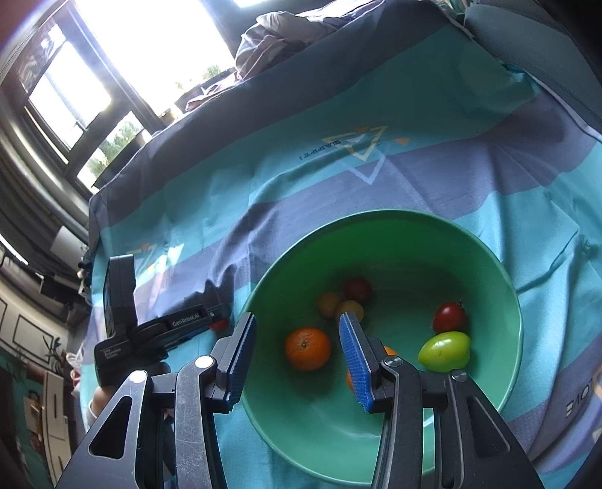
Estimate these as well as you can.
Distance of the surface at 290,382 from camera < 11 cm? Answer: No.
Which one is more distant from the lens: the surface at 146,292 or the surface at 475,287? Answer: The surface at 146,292.
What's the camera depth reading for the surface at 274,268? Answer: The depth is 19.5 cm.
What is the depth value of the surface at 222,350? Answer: Somewhere near 8.7 cm.
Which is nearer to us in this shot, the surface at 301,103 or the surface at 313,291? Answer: The surface at 313,291 is closer to the camera.
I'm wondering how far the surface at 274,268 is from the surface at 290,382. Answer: About 10.3 cm.
